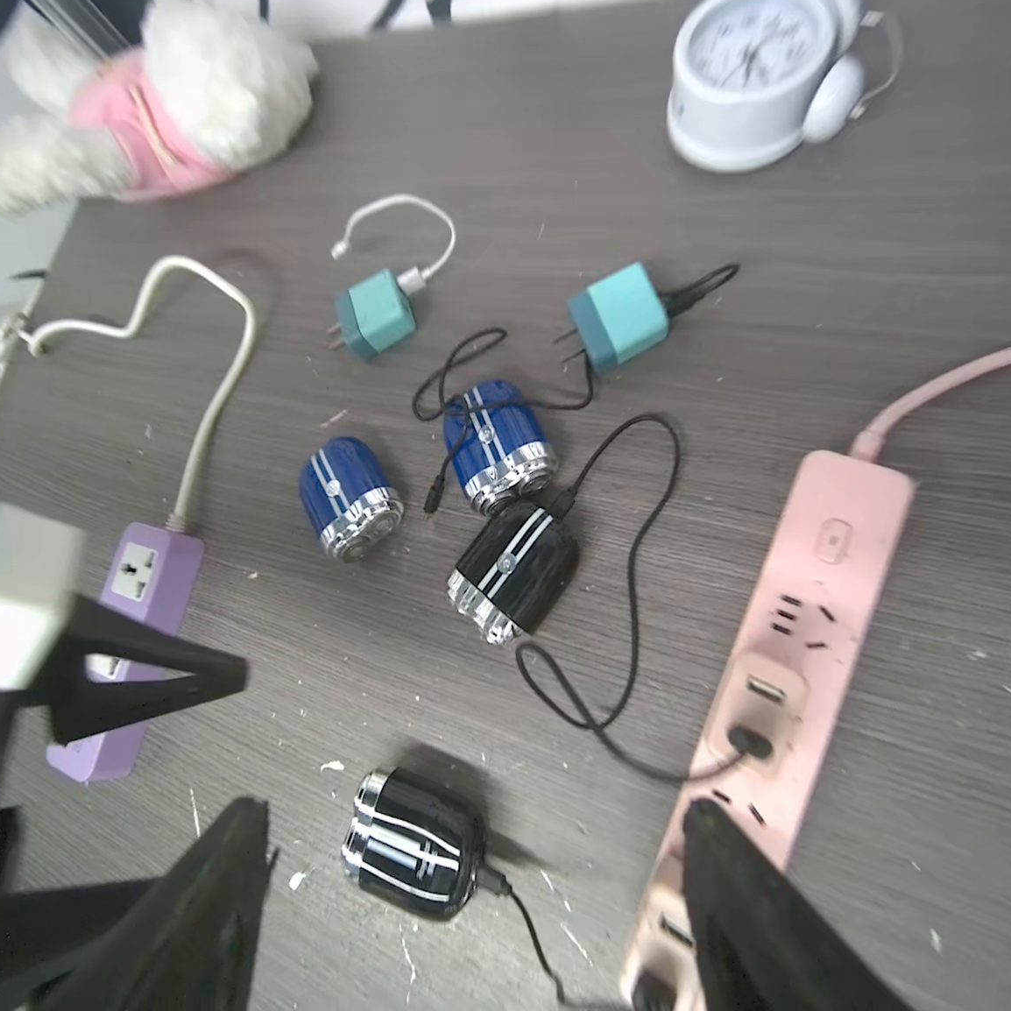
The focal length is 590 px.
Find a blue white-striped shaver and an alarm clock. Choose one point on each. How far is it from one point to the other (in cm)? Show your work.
Blue white-striped shaver: pixel (356, 509), depth ≈ 35.6 cm
Alarm clock: pixel (770, 78), depth ≈ 31.8 cm
Difference in the image plane ≈ 32.0 cm
Depth difference = 35.6 - 31.8 = 3.8 cm
Total distance = √(difference in the image plane² + depth difference²) = √(32.0² + 3.8²) = 32.2 cm
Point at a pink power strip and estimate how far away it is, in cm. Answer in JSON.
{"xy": [781, 691], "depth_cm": 25.0}
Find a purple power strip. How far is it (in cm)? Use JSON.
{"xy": [157, 560], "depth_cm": 40.9}
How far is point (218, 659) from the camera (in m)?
0.24
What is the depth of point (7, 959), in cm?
14.5
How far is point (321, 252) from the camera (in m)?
0.48
